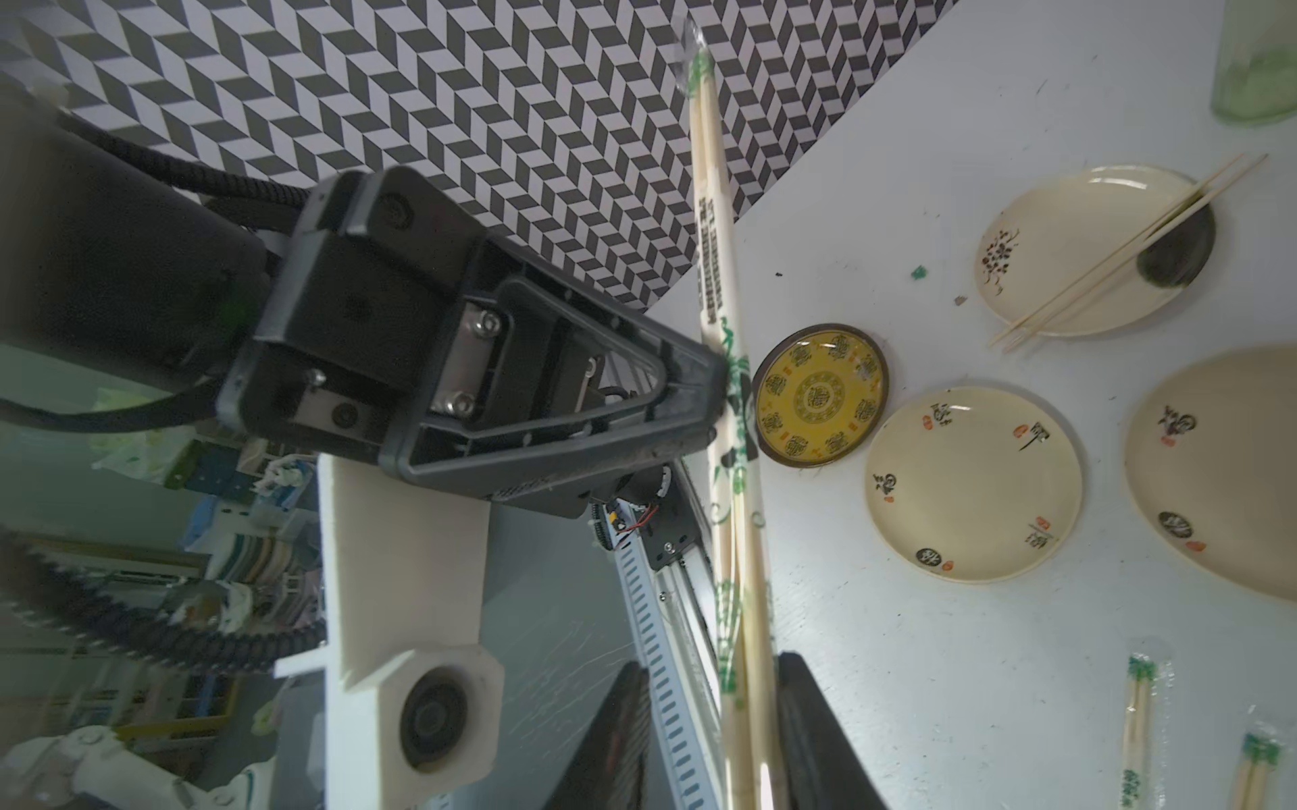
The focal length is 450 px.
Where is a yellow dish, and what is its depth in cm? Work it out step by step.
Position in the image: (821, 378)
Endpoints: (818, 325), (826, 463)
Apparent span = sqrt((826 - 818)**2 + (463 - 325)**2) = 138 px
Real span ~ 14.3 cm
Depth = focal length * real span / apparent span = 450 * 14.3 / 138 = 46.6 cm
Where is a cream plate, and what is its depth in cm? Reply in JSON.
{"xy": [1074, 217], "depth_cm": 40.2}
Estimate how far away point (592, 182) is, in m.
0.586
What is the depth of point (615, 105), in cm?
53.3
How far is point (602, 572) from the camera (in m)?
0.546
